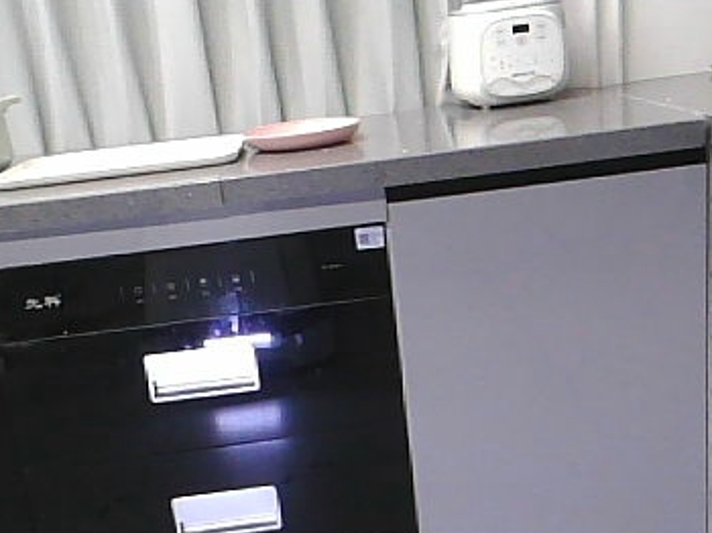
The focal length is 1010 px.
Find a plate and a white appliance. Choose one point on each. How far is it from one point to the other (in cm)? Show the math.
Plate: pixel (281, 137), depth: about 156.5 cm
White appliance: pixel (507, 15), depth: about 175.8 cm
Offset across the image: about 45.4 cm
Depth offset = 175.8 - 156.5 = 19.3 cm
Total distance = sqrt(offset across the image^2 + depth offset^2) = sqrt(45.4^2 + 19.3^2) = 49.3 cm
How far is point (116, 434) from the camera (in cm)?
153.2
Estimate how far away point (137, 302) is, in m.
1.46
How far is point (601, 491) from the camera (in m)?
1.61
